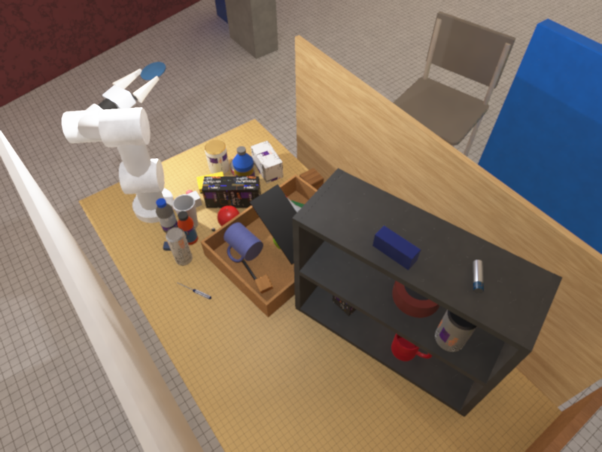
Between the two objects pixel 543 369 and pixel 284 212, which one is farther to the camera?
pixel 543 369

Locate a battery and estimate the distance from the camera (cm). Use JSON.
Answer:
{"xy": [478, 276], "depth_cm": 87.2}

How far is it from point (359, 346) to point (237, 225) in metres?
0.506

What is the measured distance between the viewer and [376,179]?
171.6 cm

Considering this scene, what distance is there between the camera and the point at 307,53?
1.687 meters

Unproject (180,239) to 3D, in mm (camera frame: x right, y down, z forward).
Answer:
(-346, 38, 1311)

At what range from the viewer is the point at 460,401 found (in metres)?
1.143

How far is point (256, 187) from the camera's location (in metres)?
1.479

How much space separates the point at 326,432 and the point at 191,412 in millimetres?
1065

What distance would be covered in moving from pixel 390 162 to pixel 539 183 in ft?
2.840

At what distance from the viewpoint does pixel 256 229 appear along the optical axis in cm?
149.1

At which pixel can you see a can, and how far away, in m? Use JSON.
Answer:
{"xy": [453, 332], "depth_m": 0.940}

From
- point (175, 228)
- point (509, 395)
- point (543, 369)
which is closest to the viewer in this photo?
point (509, 395)

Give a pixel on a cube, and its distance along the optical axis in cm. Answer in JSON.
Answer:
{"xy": [263, 284], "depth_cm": 131.5}

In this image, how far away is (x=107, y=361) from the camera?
820 mm

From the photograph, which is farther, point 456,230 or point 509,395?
point 509,395

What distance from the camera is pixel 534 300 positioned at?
86.1cm

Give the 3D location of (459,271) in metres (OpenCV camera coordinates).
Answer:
(0.313, 0.090, 0.900)

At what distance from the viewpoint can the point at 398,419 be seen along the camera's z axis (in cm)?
113.4

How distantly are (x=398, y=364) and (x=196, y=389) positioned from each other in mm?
531

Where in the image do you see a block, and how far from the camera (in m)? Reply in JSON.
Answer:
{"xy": [396, 247], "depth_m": 0.887}
